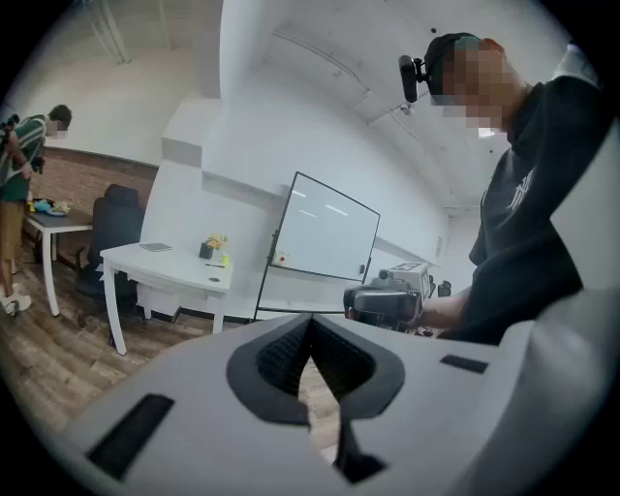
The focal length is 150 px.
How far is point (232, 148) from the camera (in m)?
1.102
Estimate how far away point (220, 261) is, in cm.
111.3
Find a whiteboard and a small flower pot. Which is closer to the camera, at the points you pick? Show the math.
Whiteboard: pixel (325, 236), depth ≈ 143.5 cm
Small flower pot: pixel (205, 254), depth ≈ 102.2 cm
Comparison: 102.2 < 143.5
Answer: small flower pot
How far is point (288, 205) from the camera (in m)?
1.240
